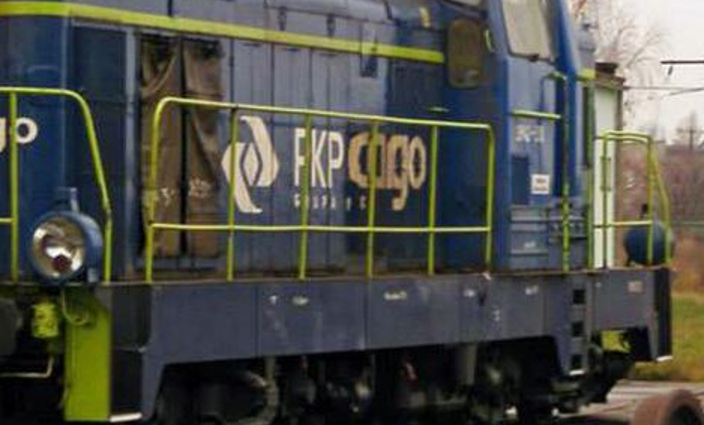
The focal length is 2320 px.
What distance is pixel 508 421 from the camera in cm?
2059

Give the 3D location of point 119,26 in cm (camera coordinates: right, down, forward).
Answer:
(-150, -120, 1488)

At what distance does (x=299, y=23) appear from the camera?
17007 mm

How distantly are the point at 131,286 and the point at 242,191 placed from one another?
2294mm

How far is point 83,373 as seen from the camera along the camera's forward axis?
1372 centimetres

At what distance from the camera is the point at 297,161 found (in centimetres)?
1689

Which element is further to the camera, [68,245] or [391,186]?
[391,186]

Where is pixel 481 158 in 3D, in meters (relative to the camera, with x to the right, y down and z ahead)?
(1.03, -0.43, 18.54)

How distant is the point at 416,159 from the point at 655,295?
13.6 feet

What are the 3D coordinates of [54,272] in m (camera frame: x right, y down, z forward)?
(-1.74, 0.35, 13.53)

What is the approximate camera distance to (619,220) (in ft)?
76.6

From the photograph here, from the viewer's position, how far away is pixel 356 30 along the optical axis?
17756 mm

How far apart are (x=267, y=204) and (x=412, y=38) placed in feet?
8.64

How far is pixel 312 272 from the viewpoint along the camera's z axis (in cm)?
1710

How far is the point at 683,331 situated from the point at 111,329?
33920mm

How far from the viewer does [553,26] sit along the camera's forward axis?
64.5 ft

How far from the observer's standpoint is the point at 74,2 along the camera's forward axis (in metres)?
14.4

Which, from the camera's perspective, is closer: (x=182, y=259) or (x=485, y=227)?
(x=182, y=259)

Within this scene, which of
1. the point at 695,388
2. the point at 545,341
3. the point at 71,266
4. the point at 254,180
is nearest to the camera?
the point at 71,266

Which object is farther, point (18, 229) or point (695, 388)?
point (695, 388)

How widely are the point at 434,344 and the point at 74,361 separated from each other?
15.5 feet

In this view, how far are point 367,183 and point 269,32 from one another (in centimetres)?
173

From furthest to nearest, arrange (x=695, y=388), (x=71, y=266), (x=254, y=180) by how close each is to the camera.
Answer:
1. (x=695, y=388)
2. (x=254, y=180)
3. (x=71, y=266)
